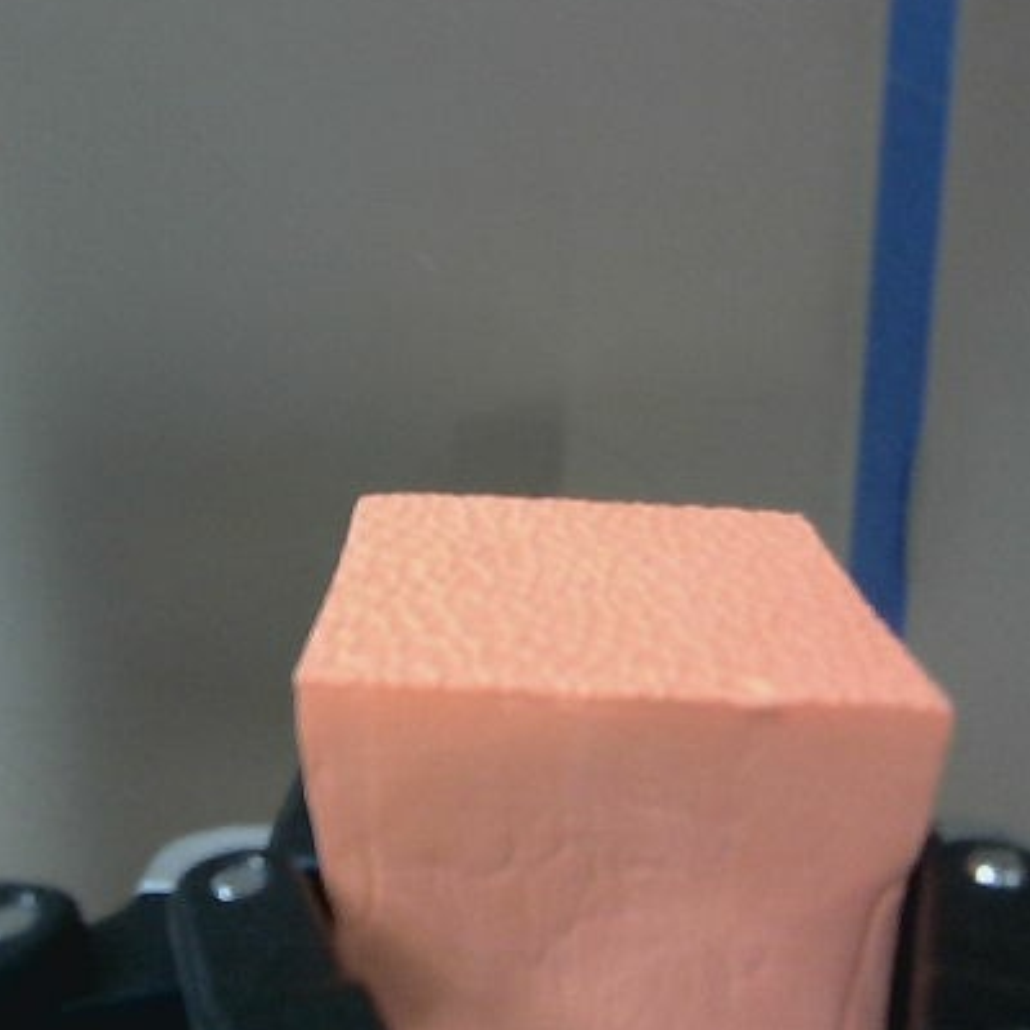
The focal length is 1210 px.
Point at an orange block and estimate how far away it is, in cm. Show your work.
Location: (624, 748)
Edges: (307, 794), (933, 794)
Apparent size = 933 - 307 = 626 px
Actual size ≈ 5.5 cm
Depth = focal length · actual size / apparent size = 1210 · 5.5 / 626 = 10.6 cm
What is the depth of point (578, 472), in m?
0.212
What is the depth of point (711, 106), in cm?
19.8
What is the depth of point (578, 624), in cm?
11.4
